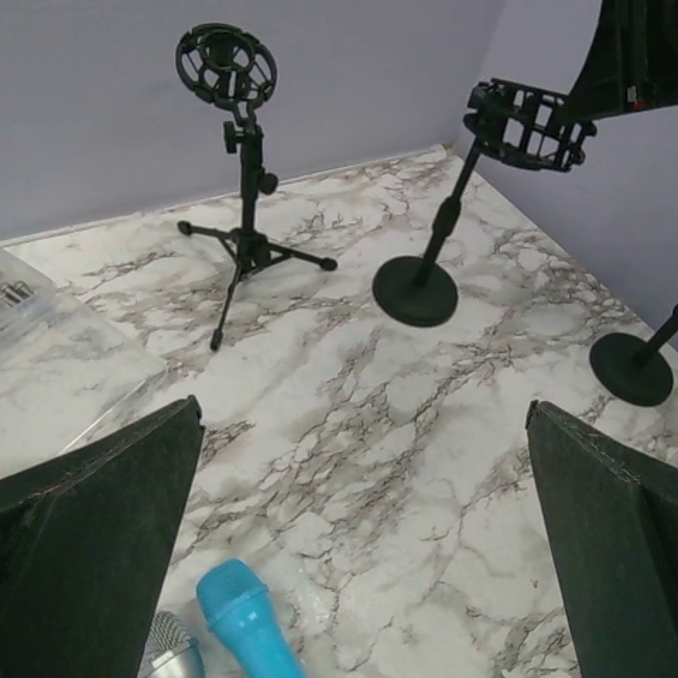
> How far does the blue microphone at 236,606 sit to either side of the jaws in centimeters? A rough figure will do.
Left by 10 cm
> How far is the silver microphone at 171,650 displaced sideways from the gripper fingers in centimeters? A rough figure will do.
Left by 14 cm
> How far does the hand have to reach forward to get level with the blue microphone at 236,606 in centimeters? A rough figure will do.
3 cm
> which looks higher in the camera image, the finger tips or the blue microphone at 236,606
The finger tips
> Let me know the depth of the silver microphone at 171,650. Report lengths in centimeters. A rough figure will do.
37 cm
